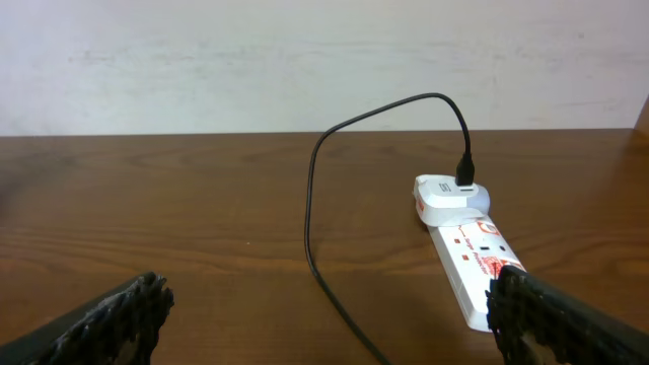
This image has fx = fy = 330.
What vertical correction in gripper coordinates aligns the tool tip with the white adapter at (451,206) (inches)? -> down 3.4 inches
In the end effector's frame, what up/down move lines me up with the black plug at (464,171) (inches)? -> down 2.4 inches
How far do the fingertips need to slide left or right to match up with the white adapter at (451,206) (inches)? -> right 5.0 inches
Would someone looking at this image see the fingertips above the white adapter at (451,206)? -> no
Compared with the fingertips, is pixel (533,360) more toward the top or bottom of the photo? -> bottom
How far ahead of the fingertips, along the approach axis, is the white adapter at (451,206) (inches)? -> 8.5 inches
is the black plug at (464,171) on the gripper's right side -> yes
